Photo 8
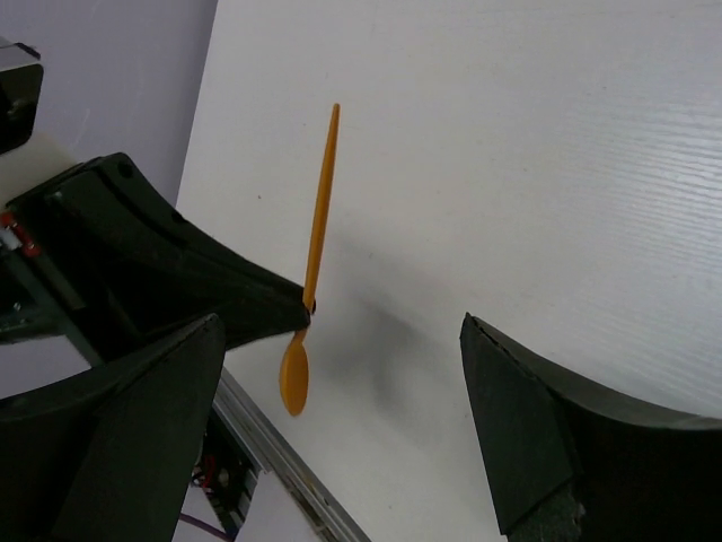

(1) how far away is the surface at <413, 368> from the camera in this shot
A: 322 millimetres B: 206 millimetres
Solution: A
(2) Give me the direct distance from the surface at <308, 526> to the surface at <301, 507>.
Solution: 17 millimetres.
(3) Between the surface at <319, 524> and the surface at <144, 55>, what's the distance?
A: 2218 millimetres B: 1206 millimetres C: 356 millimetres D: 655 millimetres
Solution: D
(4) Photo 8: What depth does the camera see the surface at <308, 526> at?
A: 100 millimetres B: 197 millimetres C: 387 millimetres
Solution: C
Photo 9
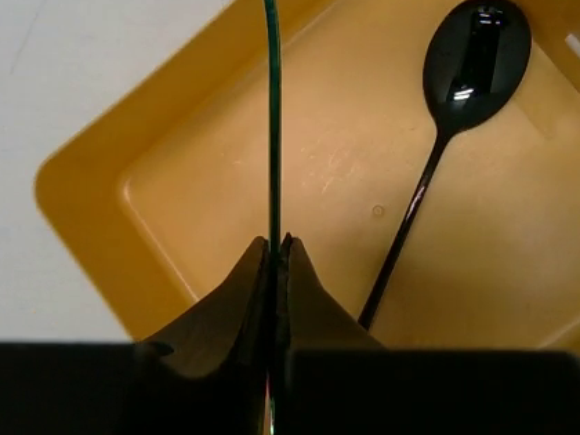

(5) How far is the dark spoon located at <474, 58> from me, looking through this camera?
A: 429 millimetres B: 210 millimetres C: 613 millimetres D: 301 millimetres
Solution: B
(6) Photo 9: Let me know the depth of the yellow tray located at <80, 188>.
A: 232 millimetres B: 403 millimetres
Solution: A
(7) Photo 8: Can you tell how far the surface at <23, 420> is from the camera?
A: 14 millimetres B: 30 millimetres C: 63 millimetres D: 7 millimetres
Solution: C
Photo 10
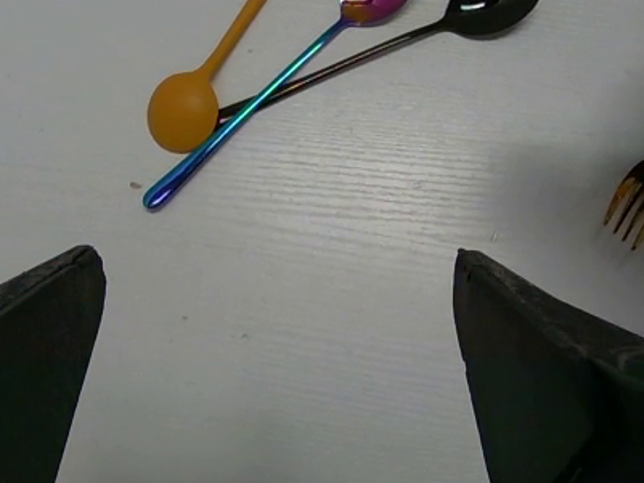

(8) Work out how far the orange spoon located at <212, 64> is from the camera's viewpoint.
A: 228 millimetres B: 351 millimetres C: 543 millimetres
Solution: B
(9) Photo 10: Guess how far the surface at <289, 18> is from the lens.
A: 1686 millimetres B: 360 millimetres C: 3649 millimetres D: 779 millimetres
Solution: B
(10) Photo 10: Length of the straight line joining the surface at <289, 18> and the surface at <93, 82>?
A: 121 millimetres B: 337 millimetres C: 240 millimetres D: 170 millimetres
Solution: A
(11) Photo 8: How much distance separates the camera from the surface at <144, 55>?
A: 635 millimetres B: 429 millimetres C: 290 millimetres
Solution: A
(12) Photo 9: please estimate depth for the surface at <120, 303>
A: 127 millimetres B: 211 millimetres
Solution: B
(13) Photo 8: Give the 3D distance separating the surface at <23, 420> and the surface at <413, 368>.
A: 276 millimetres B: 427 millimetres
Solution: A
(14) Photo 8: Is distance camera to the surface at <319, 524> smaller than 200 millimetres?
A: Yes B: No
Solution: B
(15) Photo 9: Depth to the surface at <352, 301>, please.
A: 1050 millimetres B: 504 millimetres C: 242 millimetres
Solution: C
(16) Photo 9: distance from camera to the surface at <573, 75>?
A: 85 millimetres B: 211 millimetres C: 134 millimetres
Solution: B
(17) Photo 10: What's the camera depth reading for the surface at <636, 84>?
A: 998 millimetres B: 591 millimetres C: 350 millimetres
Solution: C
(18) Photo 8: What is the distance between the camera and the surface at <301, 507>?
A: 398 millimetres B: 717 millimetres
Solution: A
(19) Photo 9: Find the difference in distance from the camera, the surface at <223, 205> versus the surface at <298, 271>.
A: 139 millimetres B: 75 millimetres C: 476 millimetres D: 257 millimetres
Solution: A
